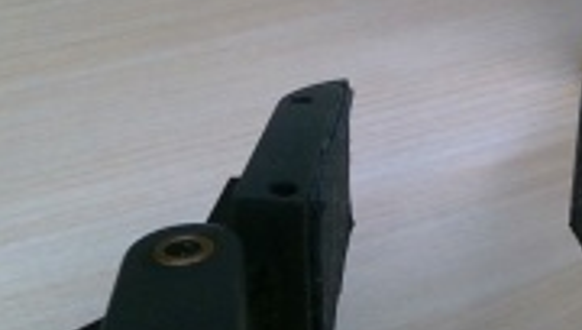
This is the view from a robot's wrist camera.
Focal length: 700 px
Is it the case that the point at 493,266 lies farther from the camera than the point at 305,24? No.
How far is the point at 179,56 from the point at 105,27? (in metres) About 0.020 m.
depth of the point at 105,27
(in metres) Depth: 0.175 m.
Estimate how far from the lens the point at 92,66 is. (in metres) Depth: 0.169 m.
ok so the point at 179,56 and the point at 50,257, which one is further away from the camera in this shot The point at 179,56 is the more distant one.
